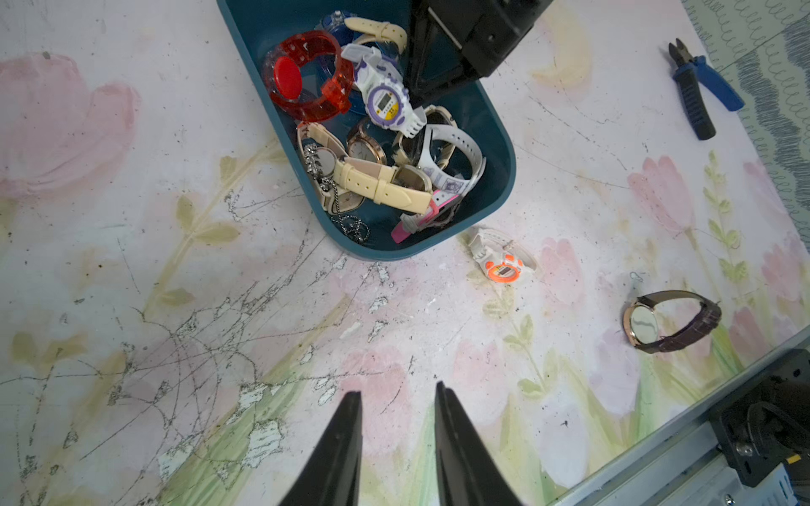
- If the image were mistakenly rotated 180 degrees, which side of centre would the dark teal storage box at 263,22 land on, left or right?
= right
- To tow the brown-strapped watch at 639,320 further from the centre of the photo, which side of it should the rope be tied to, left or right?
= right
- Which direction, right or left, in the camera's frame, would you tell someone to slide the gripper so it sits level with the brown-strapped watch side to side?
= right
